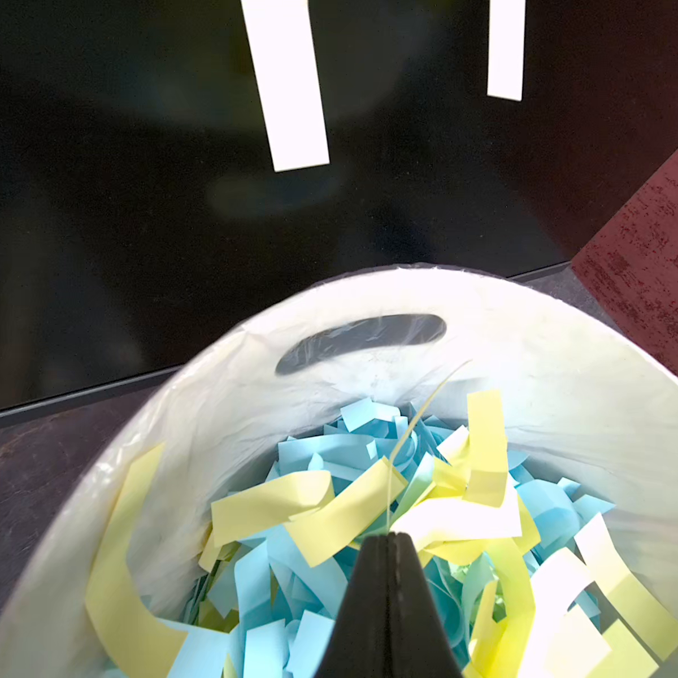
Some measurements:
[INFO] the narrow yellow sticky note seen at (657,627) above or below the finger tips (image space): below
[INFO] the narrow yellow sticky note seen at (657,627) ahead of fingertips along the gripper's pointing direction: 4.4cm
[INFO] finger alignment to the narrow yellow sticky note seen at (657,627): right by 13.3cm and down by 11.7cm
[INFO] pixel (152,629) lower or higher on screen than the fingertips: lower
